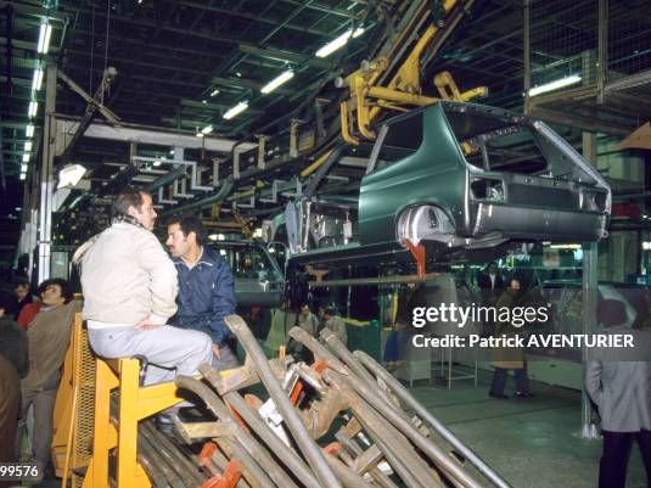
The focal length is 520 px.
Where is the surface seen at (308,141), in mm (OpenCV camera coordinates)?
(-224, -1347, 6886)

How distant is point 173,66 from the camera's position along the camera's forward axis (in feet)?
39.6

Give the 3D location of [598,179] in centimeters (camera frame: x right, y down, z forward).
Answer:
(253, -60, 482)

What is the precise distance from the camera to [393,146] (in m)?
5.77

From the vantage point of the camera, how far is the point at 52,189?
7.05m

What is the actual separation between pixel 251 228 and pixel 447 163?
859cm

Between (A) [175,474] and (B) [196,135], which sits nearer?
(A) [175,474]

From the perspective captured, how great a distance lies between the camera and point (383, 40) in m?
6.42

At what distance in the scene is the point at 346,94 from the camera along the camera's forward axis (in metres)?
6.37

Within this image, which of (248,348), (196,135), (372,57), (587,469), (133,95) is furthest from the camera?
(133,95)

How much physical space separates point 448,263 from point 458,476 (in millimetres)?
3324

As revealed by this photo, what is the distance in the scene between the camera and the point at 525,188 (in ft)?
14.3

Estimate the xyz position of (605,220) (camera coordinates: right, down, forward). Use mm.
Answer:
(2555, -211, 4739)

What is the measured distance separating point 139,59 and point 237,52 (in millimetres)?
2320

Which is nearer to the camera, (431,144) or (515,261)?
(431,144)

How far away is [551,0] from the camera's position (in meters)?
7.00

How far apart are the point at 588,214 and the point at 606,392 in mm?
1538

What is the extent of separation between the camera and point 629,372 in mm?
3956

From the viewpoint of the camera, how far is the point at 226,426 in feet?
7.10

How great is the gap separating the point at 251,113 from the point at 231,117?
0.57m

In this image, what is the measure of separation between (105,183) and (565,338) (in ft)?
32.9

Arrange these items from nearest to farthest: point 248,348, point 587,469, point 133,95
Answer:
point 248,348, point 587,469, point 133,95

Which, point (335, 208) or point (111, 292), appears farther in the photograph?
point (335, 208)
